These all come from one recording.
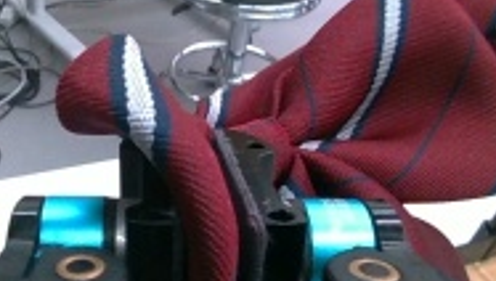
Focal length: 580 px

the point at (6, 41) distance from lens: 1.62m.
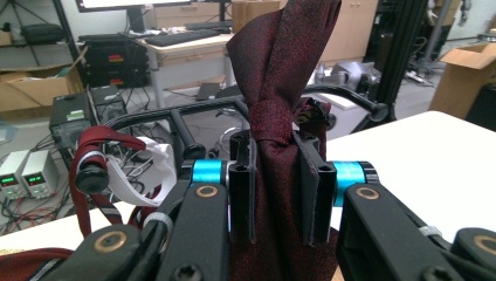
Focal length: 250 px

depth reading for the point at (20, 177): 1.17m.
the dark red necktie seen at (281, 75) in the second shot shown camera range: 0.10m.
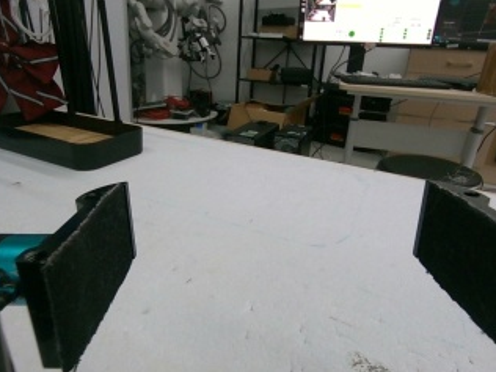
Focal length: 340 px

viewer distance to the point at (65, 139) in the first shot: 1.36m.
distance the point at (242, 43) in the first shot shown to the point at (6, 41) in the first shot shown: 0.74m.
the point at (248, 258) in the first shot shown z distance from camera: 0.08m.
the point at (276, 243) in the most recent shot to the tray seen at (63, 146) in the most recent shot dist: 0.25m.
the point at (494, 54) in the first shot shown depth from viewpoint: 0.14m.
